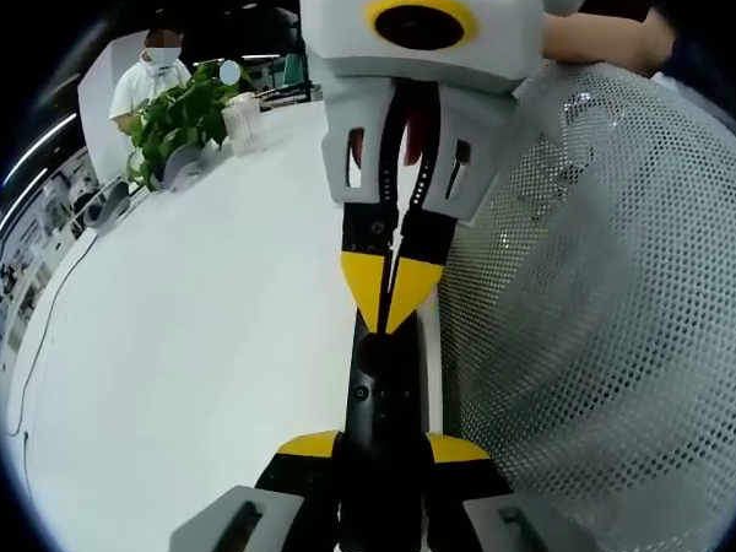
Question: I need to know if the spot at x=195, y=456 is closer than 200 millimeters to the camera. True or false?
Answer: true

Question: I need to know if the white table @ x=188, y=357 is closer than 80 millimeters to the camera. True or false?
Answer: false

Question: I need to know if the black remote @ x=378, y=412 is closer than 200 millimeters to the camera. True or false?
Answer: true

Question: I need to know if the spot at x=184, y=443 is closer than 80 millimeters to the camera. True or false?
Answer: false

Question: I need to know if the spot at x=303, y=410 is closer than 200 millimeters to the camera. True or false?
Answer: true

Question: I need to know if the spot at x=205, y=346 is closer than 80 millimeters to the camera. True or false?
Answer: false

